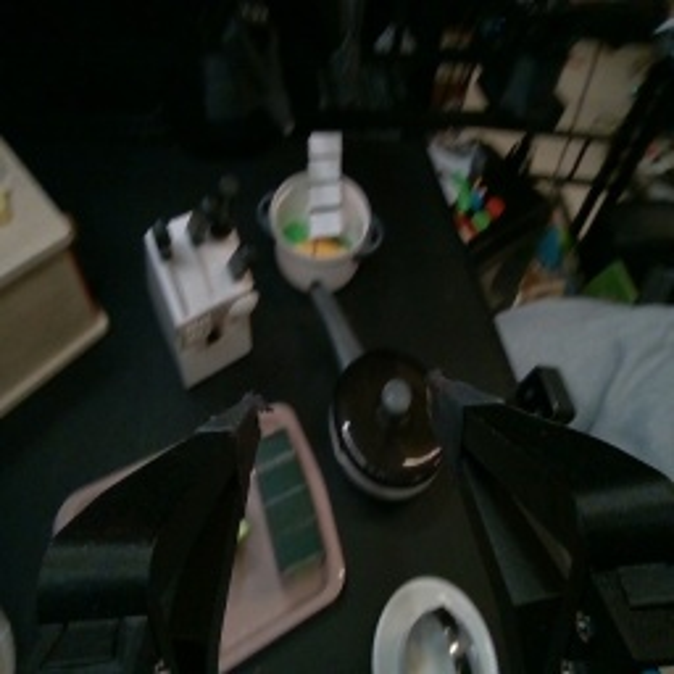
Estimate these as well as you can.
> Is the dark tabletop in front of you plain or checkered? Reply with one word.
Plain
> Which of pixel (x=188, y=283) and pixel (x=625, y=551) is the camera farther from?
pixel (x=188, y=283)
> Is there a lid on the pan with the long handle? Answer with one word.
Yes
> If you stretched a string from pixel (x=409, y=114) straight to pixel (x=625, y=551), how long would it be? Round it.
72 centimetres
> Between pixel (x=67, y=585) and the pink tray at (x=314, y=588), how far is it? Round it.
33 centimetres
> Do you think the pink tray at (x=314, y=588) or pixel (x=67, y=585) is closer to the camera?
pixel (x=67, y=585)
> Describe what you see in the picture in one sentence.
A dim, blurry view between two black gripper fingers shows a dark table with a covered pan, a small two-handled pot, a white block holding dark-handled items, a pink tray and a white bowl with a shiny metallic object in it.
